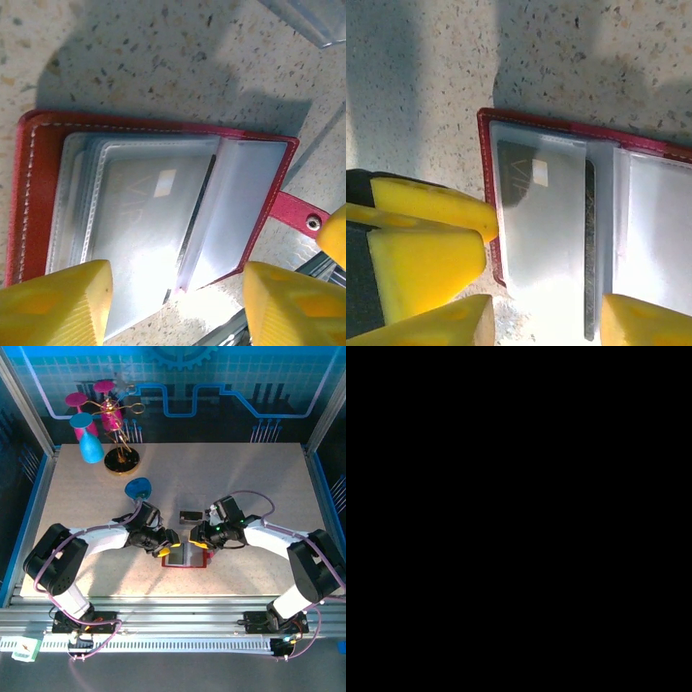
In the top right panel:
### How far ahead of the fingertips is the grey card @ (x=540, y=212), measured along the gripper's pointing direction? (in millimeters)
71 millimeters

